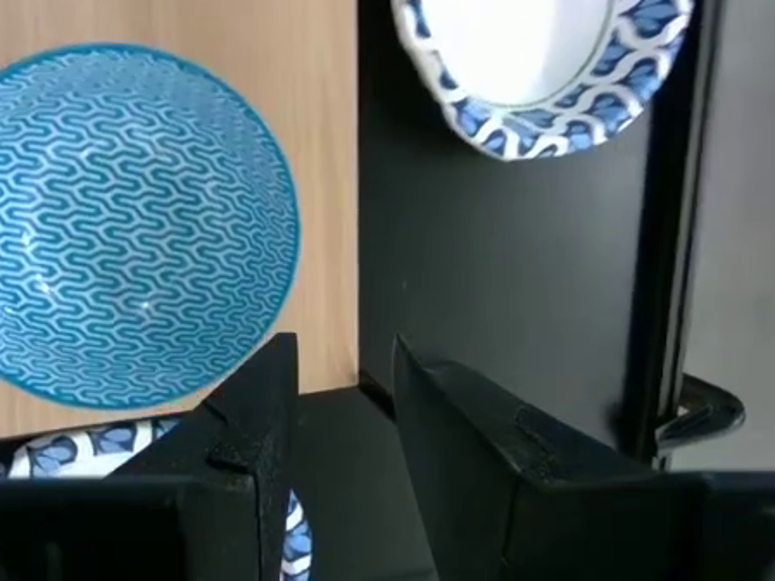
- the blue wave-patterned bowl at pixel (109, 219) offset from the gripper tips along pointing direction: 7.4cm.
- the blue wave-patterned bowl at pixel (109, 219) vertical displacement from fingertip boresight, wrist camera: Up: 0.8cm.
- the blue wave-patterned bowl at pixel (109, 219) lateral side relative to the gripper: Left.
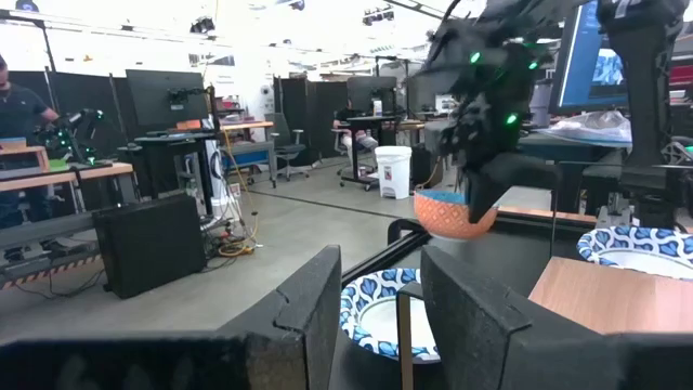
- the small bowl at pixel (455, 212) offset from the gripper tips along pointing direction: 32.7cm.
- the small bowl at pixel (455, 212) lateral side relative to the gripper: Right.
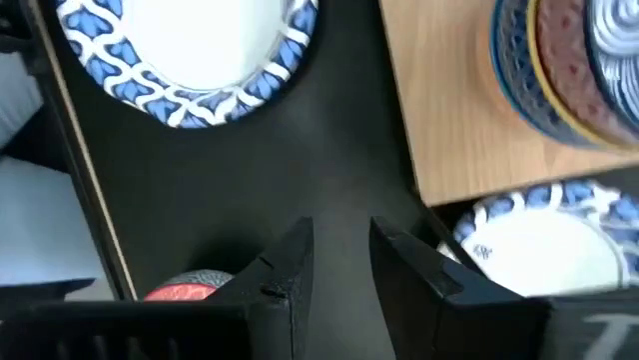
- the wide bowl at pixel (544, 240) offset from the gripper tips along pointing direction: 12.9cm.
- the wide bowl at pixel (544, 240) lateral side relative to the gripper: Right.
